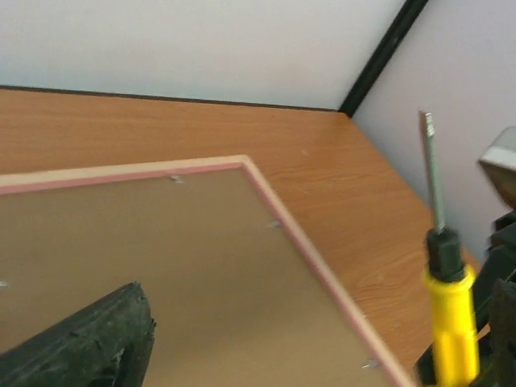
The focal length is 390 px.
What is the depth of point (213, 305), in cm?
38.8
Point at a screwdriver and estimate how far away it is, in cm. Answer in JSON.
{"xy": [450, 278], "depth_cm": 14.6}
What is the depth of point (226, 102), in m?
0.71
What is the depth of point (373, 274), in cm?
53.3
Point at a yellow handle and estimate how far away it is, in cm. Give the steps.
Pixel: (457, 358)
Edges: (434, 337), (476, 332)
Apparent size = √((476 - 434)² + (337 - 332)²) = 42 px
True size ≈ 1.7 cm
Distance = focal length · true size / apparent size = 390 · 1.7 / 42 = 15.8 cm
